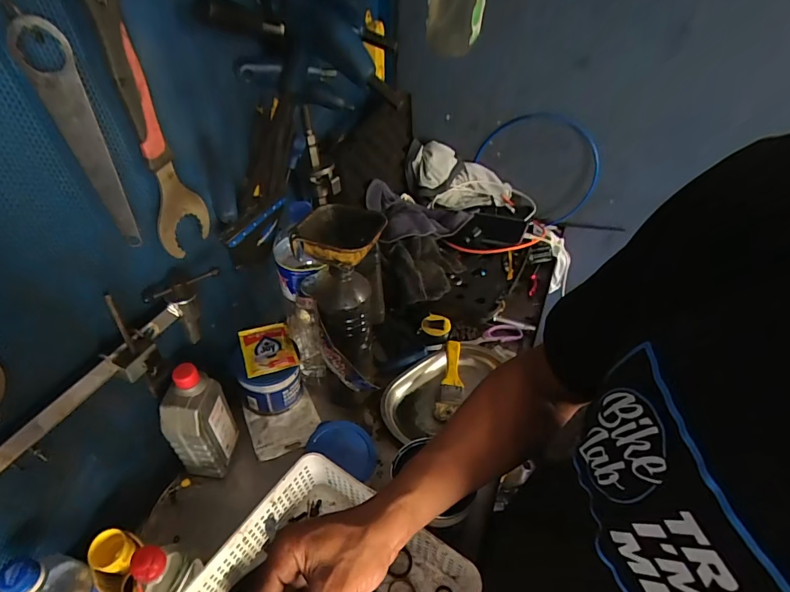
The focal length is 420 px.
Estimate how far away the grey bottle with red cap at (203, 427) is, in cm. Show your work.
Edge pixels: (176, 366), (222, 478)
Physical span across the view: about 16.5 cm
Span in pixels = sqrt((222 - 176)^2 + (478 - 366)^2) = 121 px
Depth = focal length * physical span / span in pixels = 420 * 16.5 / 121 = 57.3 cm
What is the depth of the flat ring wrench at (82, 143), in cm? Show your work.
Edge pixels: (8, 24), (140, 239)
Physical span across the view: about 22.1 cm
Span in pixels = sqrt((140 - 8)^2 + (239 - 24)^2) = 252 px
Depth = focal length * physical span / span in pixels = 420 * 22.1 / 252 = 36.8 cm
